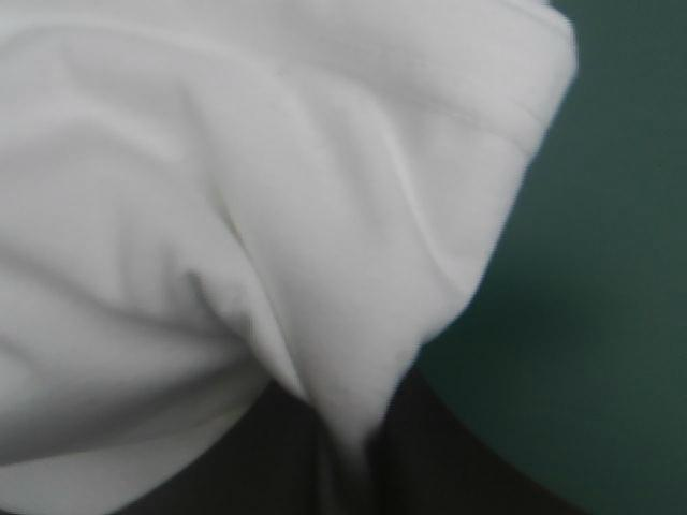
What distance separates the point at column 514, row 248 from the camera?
14.1 cm

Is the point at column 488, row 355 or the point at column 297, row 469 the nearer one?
the point at column 297, row 469

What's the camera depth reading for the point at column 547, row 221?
13.9 cm

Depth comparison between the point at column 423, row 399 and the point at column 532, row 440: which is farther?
the point at column 532, row 440

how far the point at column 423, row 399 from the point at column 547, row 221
7.0 cm

